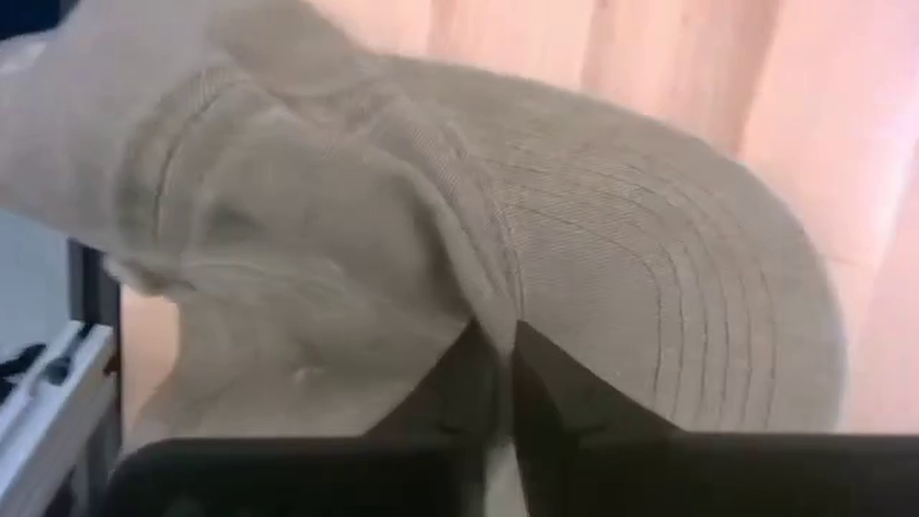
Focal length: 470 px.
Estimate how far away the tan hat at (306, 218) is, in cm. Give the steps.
Actual size ≈ 21.7 cm
Edge pixels: (48, 223), (786, 209)
Size in the image = sqrt((786 - 48)^2 + (223 - 209)^2) = 738 px
Depth = focal length * actual size / size in the image = 470 * 21.7 / 738 = 13.8 cm
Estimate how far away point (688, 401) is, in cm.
13.8
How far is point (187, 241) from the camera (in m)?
0.137
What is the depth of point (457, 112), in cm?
13.5
